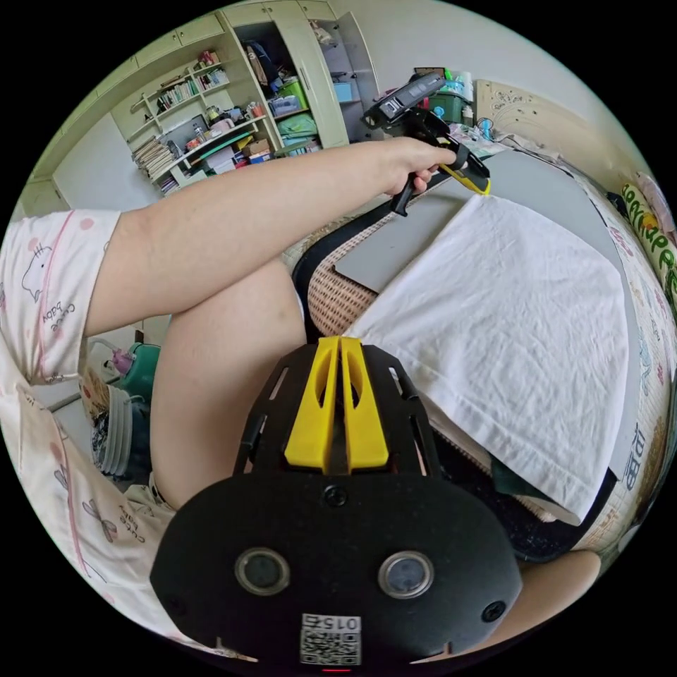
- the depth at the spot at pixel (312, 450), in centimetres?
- 6.3 cm
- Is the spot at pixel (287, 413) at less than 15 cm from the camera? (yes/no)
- yes
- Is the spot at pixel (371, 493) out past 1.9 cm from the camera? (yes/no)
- yes
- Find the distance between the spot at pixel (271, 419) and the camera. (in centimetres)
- 7.3 cm
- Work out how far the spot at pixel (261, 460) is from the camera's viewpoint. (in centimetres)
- 5.8 cm
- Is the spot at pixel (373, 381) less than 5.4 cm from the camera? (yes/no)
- no
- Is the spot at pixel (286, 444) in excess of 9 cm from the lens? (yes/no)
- no
